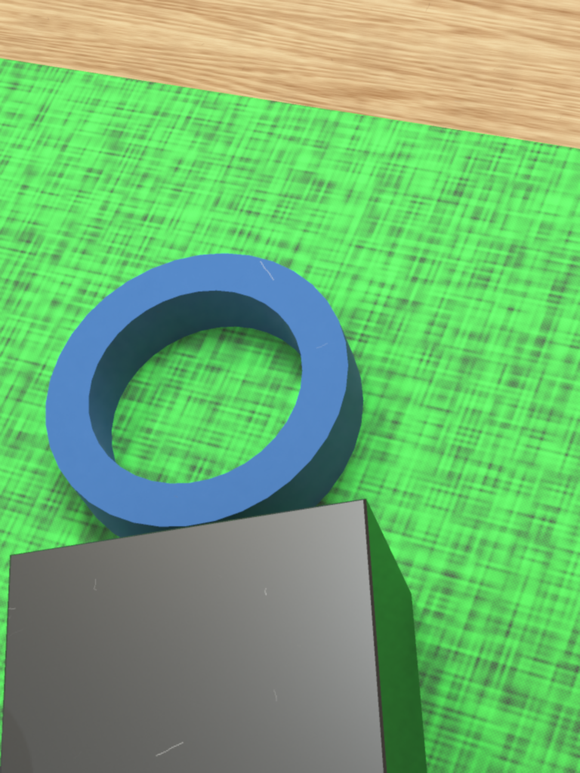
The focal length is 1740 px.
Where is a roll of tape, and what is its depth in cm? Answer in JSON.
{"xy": [164, 321], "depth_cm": 62.2}
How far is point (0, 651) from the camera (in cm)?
58.6
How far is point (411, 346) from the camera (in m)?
0.61
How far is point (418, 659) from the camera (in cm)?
54.7
